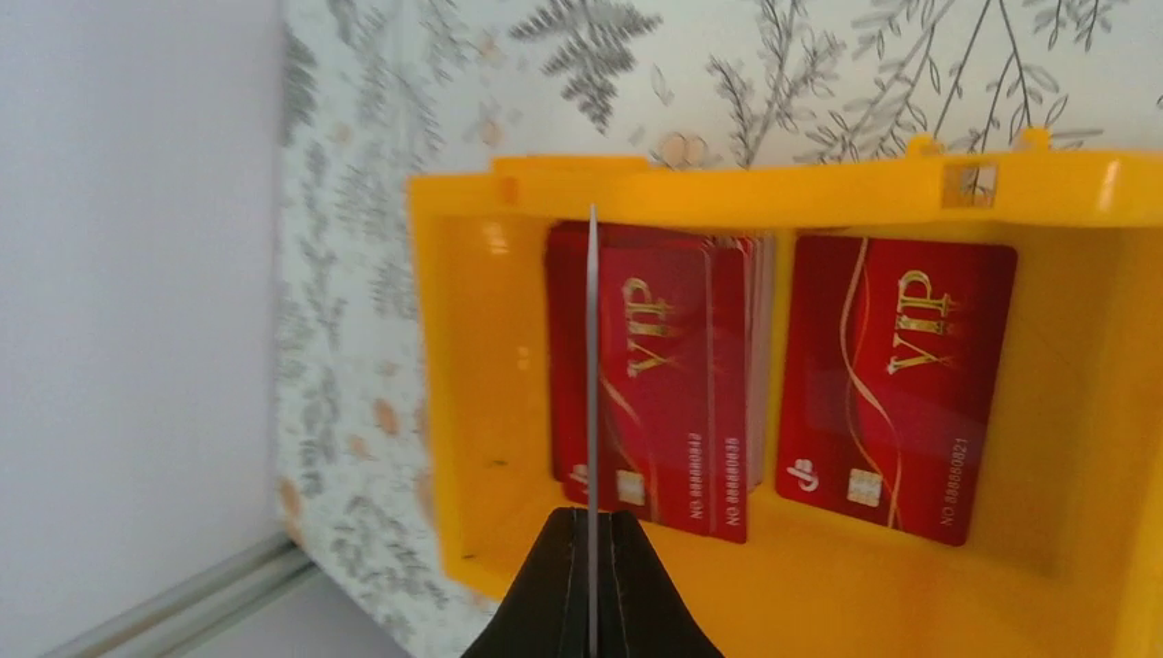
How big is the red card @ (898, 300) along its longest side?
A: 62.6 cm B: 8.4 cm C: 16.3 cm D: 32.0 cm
B
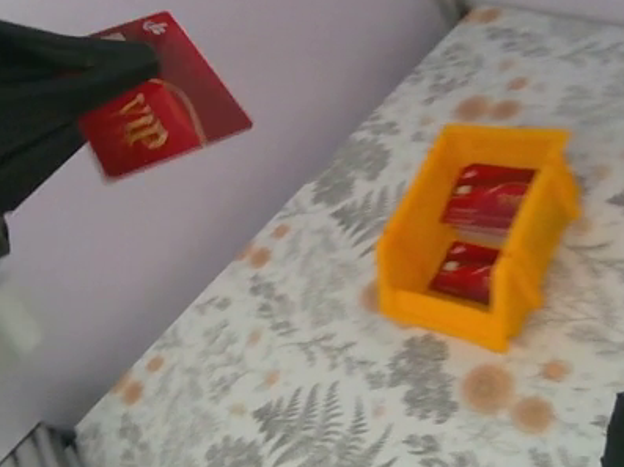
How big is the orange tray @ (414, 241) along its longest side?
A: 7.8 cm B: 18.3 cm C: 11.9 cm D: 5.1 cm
B
